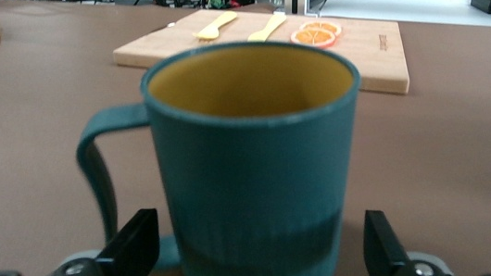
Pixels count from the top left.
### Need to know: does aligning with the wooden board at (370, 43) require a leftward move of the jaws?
no

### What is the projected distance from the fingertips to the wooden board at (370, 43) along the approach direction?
approximately 11.7 inches

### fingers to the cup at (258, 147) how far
approximately 3.0 inches

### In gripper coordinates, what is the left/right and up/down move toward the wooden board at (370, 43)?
right 4.6 inches and up 4.0 inches

